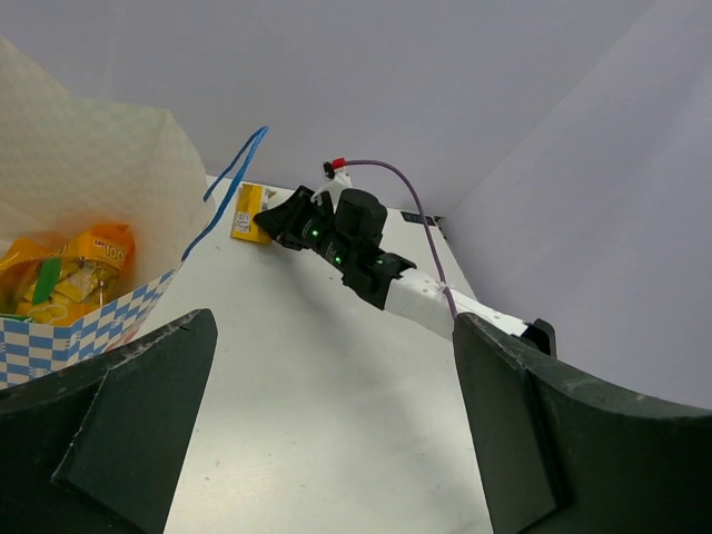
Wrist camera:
Query: What forward distance along the gripper's pointing direction separates the fingertips from the bag @ (78, 266)?
[A] 0.627 metres [B] 0.206 metres [C] 0.359 metres [D] 1.095 metres
Result: [B] 0.206 metres
Query: I'm aiming for the bag @ (78, 266): left or right from here?
[A] right [B] left
Result: [B] left
